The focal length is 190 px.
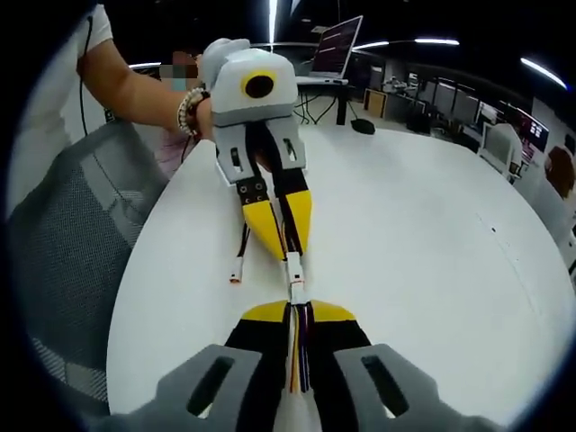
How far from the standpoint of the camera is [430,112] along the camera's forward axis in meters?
3.22

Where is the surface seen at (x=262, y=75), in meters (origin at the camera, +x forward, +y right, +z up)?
(0.101, -0.022, 0.098)

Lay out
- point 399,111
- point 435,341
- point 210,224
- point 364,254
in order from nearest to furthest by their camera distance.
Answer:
point 435,341 → point 364,254 → point 210,224 → point 399,111

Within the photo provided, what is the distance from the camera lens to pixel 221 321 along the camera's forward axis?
0.459 feet

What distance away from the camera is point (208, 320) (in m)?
0.14

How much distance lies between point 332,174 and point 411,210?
146 mm

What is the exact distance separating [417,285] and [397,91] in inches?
220.19

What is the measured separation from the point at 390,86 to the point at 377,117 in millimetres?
1256

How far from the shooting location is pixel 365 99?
4.01 metres

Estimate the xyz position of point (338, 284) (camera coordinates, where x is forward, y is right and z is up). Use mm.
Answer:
(169, 42, -61)

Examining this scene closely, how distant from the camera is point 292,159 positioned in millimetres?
164

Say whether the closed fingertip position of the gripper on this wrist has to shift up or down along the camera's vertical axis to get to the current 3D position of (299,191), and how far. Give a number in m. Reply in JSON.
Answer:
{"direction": "up", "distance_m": 0.079}

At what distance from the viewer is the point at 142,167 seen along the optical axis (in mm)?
266

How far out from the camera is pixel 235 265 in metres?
0.18

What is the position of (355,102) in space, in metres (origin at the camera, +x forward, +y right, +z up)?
(4.486, 1.758, 3.353)

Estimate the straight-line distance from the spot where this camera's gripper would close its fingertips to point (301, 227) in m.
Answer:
0.06

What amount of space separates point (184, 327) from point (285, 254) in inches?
4.62

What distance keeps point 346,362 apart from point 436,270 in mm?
187

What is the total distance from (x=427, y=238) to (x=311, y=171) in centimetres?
21.4

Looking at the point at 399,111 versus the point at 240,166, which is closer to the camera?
the point at 240,166

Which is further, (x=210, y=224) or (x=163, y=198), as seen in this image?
(x=163, y=198)

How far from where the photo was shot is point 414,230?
218 mm

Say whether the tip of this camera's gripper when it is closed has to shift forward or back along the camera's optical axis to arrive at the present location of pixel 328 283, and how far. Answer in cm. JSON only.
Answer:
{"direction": "forward", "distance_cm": 4.2}

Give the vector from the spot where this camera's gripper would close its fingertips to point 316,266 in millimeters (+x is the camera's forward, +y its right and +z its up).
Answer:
(56, 11, 9)

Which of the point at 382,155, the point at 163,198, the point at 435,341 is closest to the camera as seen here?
the point at 435,341

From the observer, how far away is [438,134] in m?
3.13

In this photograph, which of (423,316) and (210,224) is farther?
(210,224)
